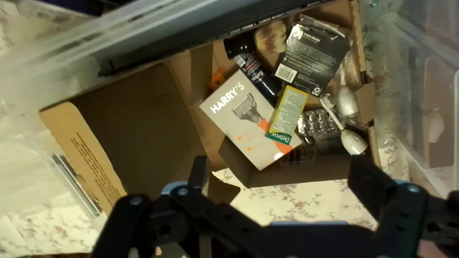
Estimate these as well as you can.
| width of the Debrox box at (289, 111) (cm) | 5 |
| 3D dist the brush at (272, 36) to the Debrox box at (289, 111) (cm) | 13 |
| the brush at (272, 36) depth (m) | 0.43 |
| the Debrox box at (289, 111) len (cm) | 10 |
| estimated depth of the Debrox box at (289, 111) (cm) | 48 |
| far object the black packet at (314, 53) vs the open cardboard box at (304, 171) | open cardboard box |
